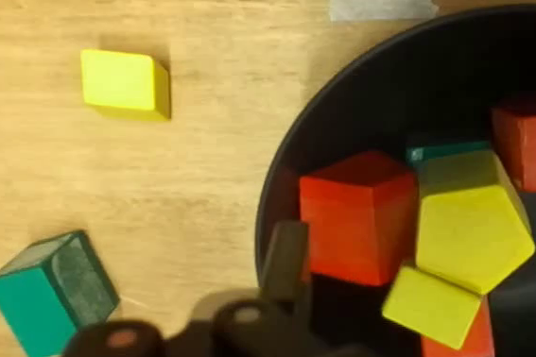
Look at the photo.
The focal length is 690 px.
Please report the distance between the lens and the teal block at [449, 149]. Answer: 0.250 m
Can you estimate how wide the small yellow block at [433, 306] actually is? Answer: 0.020 m
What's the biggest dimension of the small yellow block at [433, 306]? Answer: 0.028 m
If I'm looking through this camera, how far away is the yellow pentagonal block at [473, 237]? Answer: 0.220 m
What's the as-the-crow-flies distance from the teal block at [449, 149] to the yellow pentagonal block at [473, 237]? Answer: 0.042 m
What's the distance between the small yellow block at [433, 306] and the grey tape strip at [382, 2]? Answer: 0.117 m
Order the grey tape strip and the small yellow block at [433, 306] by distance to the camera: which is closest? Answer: the small yellow block
